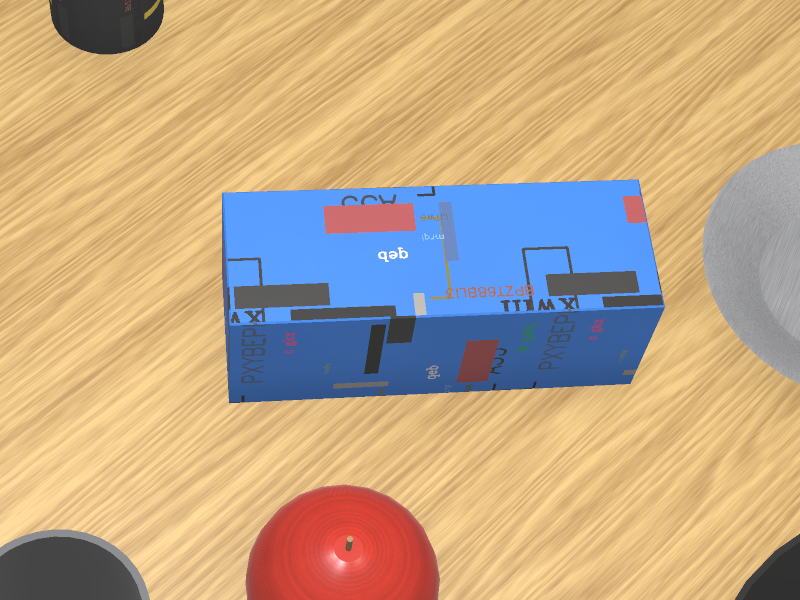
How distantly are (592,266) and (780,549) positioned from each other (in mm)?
152

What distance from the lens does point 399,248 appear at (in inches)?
30.19

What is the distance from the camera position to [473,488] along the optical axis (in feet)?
2.606

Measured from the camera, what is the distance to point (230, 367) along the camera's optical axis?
773 mm

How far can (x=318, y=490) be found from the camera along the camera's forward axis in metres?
0.721

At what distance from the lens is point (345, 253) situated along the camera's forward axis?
2.503ft

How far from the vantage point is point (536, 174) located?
0.890m

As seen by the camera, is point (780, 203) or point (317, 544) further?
point (780, 203)

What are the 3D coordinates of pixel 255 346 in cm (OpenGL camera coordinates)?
(-6.5, -2.1, -75.8)

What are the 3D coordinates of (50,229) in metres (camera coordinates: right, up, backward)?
(-0.176, 0.036, -0.845)

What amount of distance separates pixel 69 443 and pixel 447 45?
0.310 m

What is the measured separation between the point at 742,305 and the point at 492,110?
0.571ft

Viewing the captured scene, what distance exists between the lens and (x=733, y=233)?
865 millimetres

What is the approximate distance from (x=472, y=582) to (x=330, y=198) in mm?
189

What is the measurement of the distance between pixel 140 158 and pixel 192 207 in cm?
4.1

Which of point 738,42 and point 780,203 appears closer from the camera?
point 780,203

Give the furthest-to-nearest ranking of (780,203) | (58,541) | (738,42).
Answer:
(738,42) → (780,203) → (58,541)

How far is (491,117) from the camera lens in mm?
906

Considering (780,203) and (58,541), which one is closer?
(58,541)

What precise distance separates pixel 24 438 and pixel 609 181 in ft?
0.988

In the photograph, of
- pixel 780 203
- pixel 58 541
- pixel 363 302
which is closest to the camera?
pixel 58 541

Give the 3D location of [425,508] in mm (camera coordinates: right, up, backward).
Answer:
(12, -98, -787)

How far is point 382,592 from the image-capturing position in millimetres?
688
